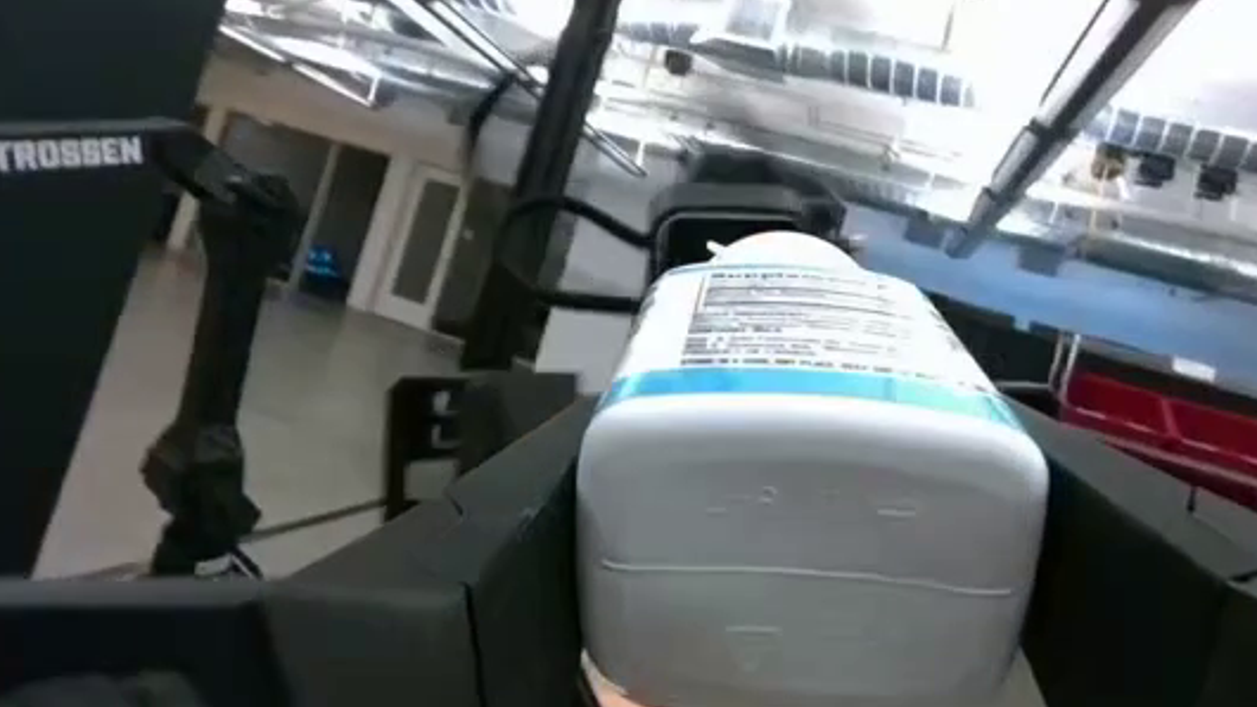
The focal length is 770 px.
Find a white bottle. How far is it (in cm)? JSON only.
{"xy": [814, 478], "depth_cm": 7.1}
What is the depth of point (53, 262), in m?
1.913
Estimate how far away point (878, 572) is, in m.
0.073
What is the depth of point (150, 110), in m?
1.894
